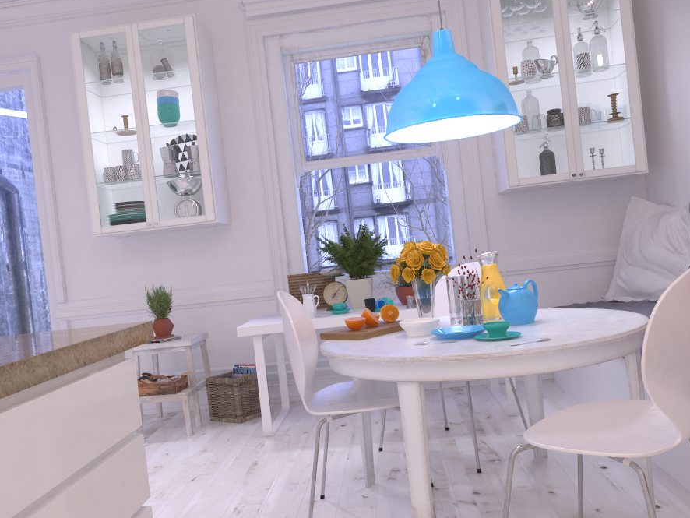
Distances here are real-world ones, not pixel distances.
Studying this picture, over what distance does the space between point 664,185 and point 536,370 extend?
9.11 ft

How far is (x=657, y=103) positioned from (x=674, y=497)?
265 cm

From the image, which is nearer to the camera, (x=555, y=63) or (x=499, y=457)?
(x=499, y=457)

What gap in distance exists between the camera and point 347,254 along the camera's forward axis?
4047 millimetres

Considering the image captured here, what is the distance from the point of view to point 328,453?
131 inches

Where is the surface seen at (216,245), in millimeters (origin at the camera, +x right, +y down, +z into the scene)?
(-886, -91, 4722)

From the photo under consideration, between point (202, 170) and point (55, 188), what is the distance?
123cm

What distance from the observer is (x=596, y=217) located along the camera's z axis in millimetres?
4558

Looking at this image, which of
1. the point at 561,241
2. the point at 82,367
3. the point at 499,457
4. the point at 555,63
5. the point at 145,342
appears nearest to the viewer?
the point at 82,367

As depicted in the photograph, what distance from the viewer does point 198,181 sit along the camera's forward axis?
432cm

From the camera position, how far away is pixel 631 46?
13.6 ft

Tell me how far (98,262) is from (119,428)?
3.68 m

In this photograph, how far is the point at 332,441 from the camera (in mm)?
3534

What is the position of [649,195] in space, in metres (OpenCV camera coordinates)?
(1.96, -0.41, 4.51)

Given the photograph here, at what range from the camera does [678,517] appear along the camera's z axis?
2.22m

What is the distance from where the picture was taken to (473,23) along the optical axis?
4592 millimetres

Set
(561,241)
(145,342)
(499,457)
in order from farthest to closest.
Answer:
(561,241) > (499,457) > (145,342)

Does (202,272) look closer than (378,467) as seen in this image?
No

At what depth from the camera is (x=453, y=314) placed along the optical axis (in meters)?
2.70

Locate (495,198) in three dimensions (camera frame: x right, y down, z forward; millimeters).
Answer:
(993, -400, 4596)

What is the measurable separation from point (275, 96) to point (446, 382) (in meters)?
2.25

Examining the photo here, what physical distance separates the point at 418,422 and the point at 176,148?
287cm

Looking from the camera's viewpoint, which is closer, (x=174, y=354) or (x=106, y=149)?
(x=106, y=149)
